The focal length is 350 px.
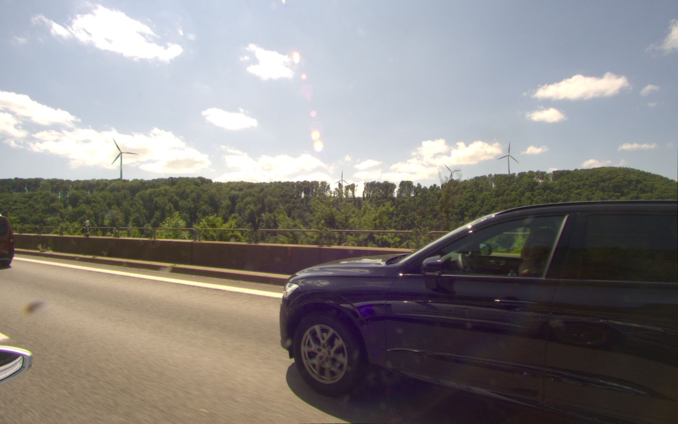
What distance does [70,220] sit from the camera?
2896 centimetres

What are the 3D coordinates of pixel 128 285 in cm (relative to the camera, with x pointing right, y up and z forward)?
(-522, -160, 857)

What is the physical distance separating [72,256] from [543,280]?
1676cm

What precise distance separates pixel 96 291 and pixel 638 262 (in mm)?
9340

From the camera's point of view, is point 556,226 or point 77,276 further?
point 77,276

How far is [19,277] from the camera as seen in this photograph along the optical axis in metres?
9.67

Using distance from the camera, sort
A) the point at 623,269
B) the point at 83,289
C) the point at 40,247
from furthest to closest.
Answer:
the point at 40,247 > the point at 83,289 > the point at 623,269

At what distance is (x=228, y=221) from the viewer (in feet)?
71.9

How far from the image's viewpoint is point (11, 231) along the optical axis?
11.6 meters

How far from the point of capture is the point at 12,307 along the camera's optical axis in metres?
6.29

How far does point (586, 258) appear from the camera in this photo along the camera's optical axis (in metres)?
2.37

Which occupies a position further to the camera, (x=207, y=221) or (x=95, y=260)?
(x=207, y=221)

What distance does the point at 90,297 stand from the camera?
23.4 ft

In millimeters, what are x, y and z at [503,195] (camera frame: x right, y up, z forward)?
(5493, 749, 11627)

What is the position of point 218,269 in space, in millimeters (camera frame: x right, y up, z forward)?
(-3428, -1401, 9845)

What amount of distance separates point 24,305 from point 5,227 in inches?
299

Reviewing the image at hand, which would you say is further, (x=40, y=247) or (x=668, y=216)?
(x=40, y=247)

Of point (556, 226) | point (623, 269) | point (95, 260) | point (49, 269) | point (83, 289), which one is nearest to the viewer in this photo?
point (623, 269)

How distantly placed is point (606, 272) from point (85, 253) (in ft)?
58.4

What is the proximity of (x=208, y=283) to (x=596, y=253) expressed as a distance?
26.7 feet

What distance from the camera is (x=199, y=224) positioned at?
870 inches

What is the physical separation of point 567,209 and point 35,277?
1258 centimetres

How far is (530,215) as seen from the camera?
2.84 meters
